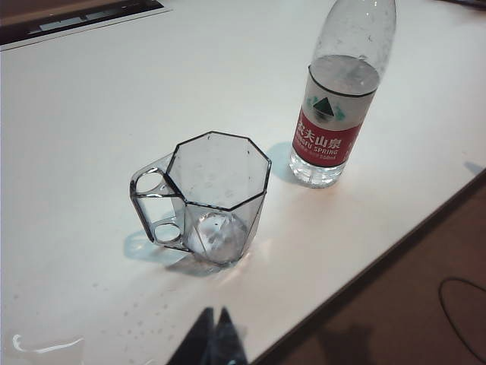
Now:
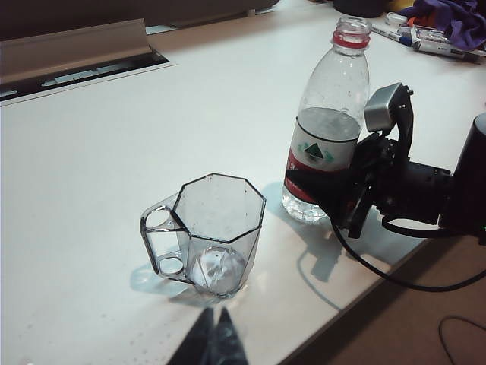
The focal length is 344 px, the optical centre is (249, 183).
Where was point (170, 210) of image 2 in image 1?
[163, 173]
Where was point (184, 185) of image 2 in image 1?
[178, 145]
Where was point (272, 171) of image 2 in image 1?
[279, 130]
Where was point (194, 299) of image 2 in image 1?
[193, 267]
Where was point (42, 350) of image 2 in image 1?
[30, 321]
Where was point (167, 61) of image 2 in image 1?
[162, 6]
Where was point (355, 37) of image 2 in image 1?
out of view
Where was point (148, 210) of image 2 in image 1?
[139, 172]
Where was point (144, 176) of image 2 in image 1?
[137, 134]
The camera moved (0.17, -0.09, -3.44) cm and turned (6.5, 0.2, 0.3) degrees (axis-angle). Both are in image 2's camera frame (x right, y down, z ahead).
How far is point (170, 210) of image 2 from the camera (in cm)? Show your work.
Same point in image 1: (163, 173)
Lens distortion: small
Without the rotation = (163, 173) rotated by (-6.5, -0.2, -0.3) degrees = (161, 213)
Shift in x = 161 − 170 = -9 px, too small to triangulate
Depth by eye ≈ 28.0 cm
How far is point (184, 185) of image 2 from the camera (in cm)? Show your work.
Same point in image 1: (178, 145)
Lens distortion: small
Without the rotation = (178, 145) rotated by (-6.5, -0.2, -0.3) degrees = (177, 185)
Shift in x = 177 − 184 = -7 px, too small to triangulate
Depth by eye ≈ 29.0 cm
